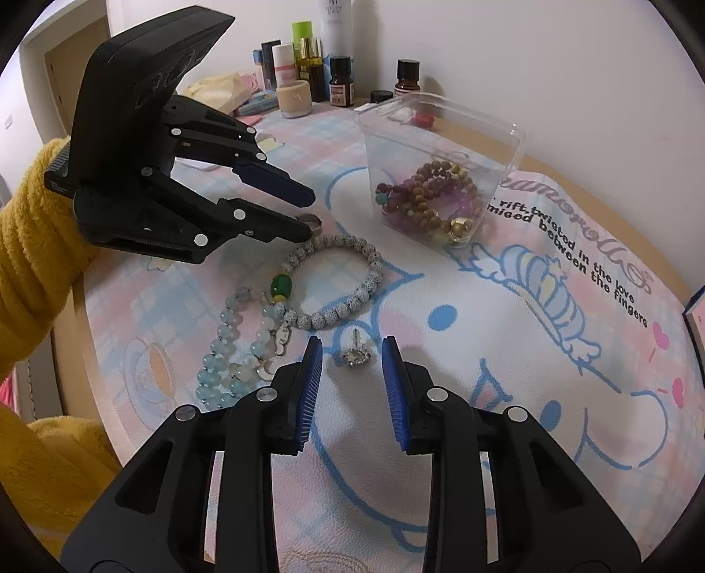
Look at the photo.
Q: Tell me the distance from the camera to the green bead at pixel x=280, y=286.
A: about 15.0cm
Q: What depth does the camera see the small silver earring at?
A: about 13.3cm
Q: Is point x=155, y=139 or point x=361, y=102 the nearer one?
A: point x=155, y=139
